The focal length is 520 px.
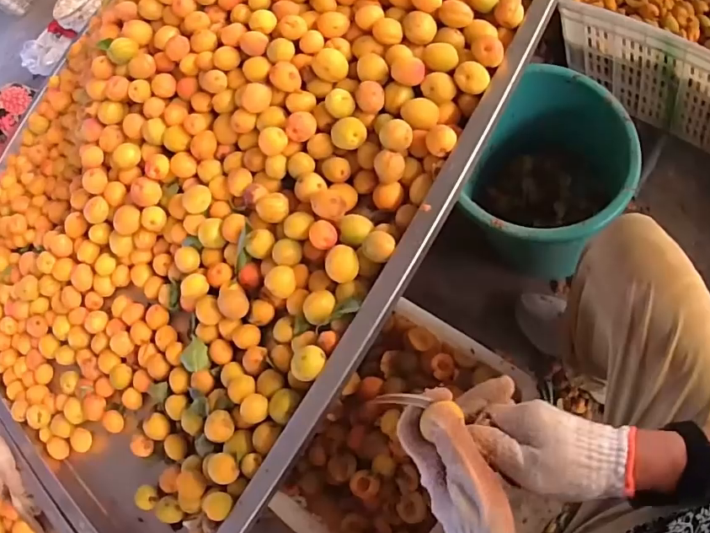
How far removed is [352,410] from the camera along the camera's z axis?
709 millimetres

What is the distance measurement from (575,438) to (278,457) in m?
0.307

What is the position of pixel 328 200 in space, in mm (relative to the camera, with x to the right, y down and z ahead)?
(-29, -74, 586)

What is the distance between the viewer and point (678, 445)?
0.986 ft

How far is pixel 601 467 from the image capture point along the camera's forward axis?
308 mm

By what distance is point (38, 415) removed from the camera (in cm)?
64.6

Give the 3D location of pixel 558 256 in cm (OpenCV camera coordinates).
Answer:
(37.6, -2.9, 90.1)

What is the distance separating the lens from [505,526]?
1.026 feet

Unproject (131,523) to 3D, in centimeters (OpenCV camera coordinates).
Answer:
(-29.3, 34.2, 58.3)

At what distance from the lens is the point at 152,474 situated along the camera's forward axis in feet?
2.033

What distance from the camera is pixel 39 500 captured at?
0.608 meters

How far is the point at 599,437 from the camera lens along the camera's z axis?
0.322 m

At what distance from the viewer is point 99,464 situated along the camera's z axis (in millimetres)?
643

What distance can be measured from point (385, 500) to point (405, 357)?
198 mm
